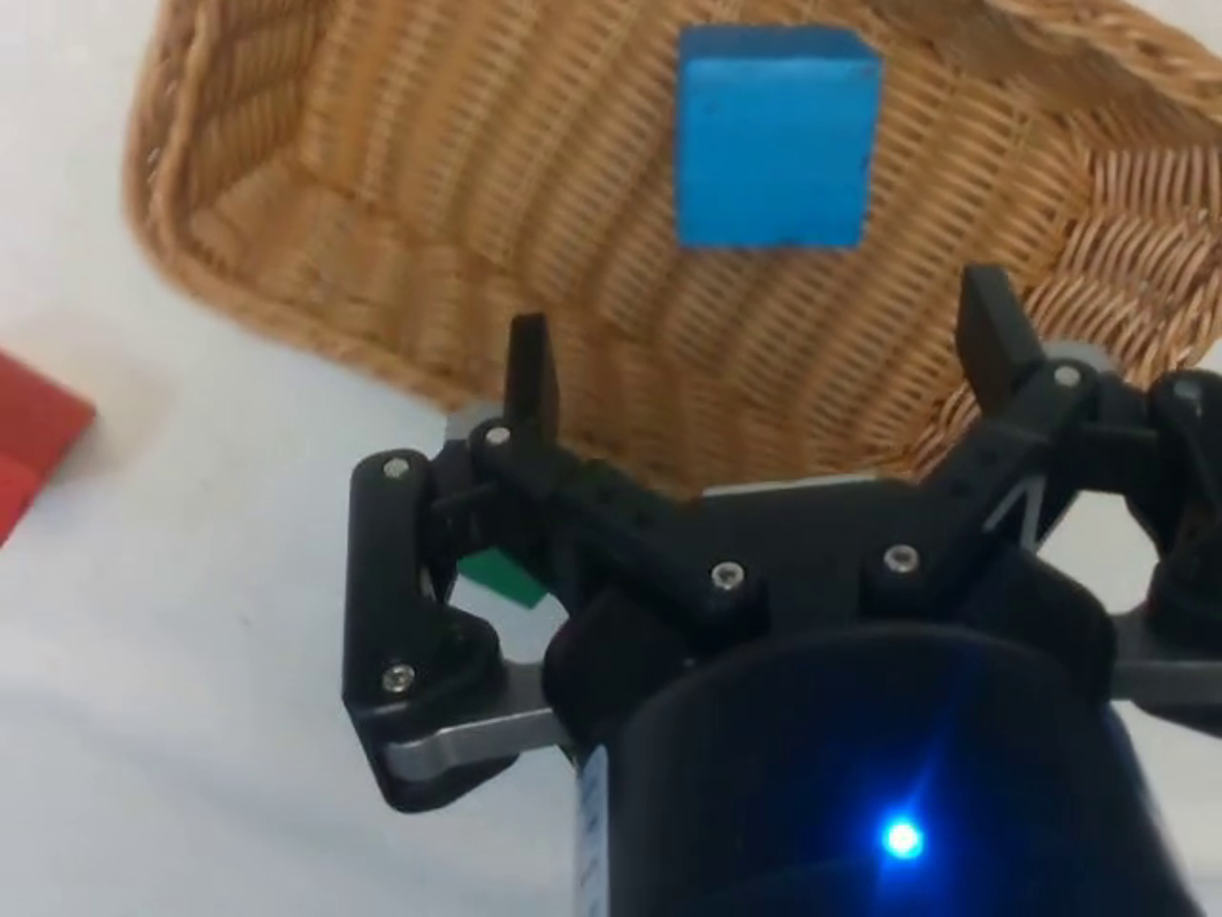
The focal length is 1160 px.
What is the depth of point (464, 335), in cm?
36.3
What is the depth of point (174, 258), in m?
0.326
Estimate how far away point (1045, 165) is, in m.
0.365
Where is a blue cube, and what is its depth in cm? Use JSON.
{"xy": [778, 100], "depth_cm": 30.1}
